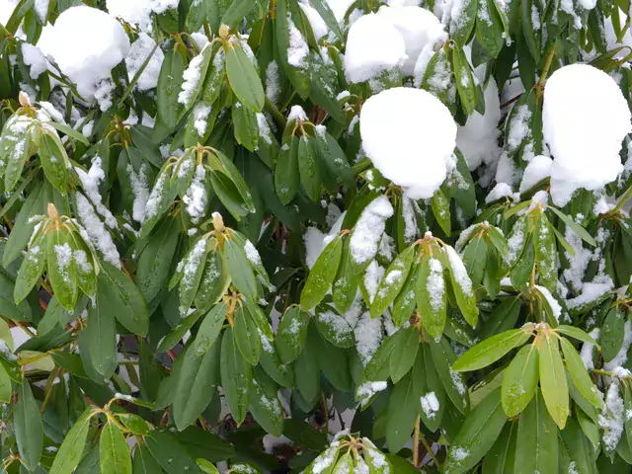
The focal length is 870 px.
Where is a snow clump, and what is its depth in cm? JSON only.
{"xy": [409, 138], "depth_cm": 92.7}
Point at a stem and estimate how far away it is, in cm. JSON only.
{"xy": [545, 73], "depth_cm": 115.0}
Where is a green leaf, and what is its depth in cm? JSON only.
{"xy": [196, 383], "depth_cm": 100.1}
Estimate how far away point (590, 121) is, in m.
1.00
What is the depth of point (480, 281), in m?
0.95
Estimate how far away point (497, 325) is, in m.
1.06
